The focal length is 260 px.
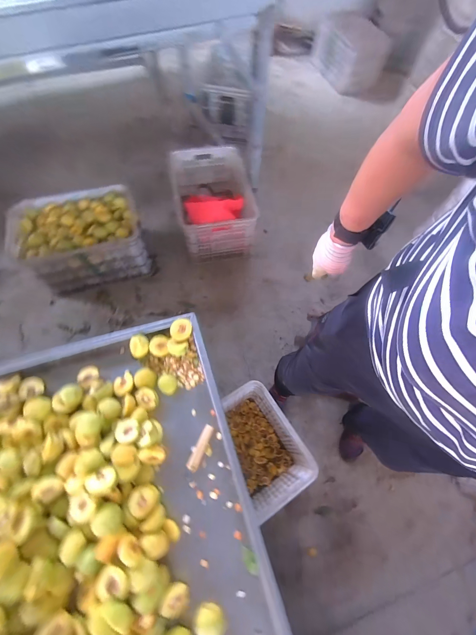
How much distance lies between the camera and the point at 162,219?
1647 mm

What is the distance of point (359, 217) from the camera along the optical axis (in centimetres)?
41.8

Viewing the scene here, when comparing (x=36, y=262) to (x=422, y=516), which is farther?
(x=36, y=262)

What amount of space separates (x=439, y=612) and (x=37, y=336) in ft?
6.603

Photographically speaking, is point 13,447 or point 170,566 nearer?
point 170,566

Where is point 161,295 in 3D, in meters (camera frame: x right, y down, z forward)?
(-0.389, -0.108, 1.357)

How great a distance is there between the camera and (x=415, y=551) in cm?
92.5

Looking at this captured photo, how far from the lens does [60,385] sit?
0.760 metres

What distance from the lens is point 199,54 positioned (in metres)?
1.614

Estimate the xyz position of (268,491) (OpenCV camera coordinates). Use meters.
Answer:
(0.110, 0.617, 0.876)

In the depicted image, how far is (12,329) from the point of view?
129.5 cm

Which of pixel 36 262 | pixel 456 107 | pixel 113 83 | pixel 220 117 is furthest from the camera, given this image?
pixel 113 83

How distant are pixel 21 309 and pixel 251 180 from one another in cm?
141.6

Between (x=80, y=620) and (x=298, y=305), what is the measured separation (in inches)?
49.19

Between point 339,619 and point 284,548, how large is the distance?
10.91 inches

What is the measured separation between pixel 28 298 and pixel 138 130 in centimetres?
138.8

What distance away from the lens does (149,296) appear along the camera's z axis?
1.376 m

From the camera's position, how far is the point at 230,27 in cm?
91.5

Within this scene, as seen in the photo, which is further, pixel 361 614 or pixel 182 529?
pixel 361 614

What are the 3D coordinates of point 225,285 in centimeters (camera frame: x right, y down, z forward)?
(-6.2, -16.3, 137.2)

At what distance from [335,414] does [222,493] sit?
63.5 centimetres

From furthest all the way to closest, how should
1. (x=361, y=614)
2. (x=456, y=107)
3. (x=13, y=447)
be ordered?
(x=361, y=614), (x=13, y=447), (x=456, y=107)

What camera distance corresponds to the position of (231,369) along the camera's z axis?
1190mm
